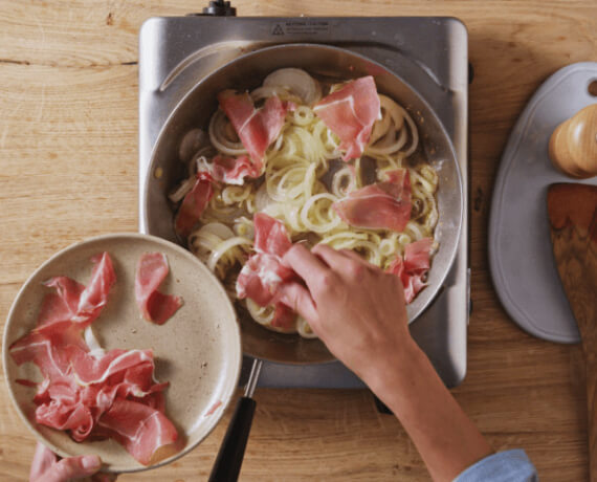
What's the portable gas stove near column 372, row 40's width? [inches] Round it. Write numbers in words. Thirteen inches.
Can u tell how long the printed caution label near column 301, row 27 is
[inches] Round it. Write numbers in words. Two inches.
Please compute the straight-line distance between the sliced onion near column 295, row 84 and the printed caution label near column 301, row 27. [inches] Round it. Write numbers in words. Two inches.
